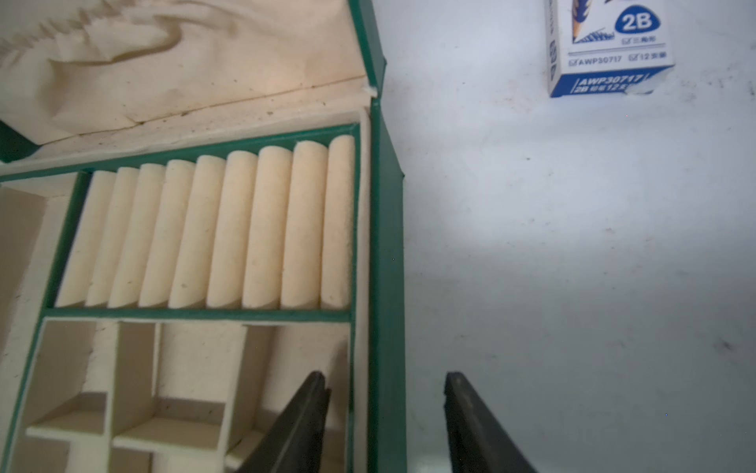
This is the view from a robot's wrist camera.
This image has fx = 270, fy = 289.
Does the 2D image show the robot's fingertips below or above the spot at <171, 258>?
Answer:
Below.
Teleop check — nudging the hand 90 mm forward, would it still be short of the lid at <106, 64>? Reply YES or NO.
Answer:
NO.
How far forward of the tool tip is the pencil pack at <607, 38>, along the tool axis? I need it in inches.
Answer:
About 4.0 in.
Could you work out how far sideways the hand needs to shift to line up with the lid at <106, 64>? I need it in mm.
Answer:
Left 110 mm.
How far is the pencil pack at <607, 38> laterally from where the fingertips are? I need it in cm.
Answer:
Right 11.5 cm.
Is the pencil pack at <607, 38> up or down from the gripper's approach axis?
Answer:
Up.
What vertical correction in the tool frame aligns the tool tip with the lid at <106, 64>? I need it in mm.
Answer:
Up 97 mm.
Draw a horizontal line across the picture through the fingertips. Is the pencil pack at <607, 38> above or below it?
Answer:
Above.
